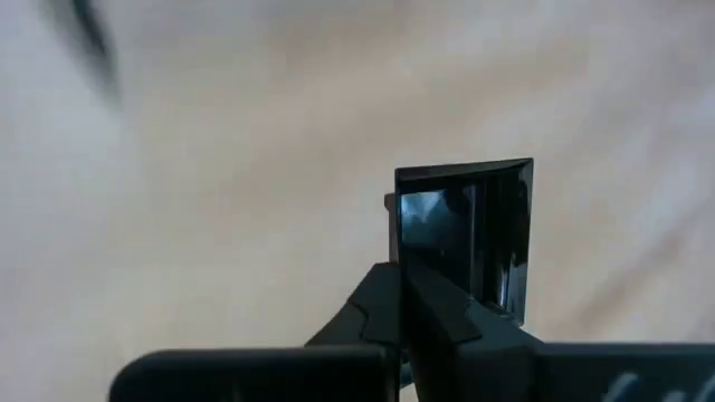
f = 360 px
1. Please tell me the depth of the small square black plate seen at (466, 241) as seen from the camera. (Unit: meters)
0.120 m
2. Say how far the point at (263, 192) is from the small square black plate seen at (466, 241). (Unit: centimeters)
12.5 cm
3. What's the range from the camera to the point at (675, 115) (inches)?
11.1 in
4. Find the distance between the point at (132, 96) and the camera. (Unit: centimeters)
21.6 cm
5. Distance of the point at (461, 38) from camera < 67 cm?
yes
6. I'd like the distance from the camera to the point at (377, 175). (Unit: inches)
8.7 in
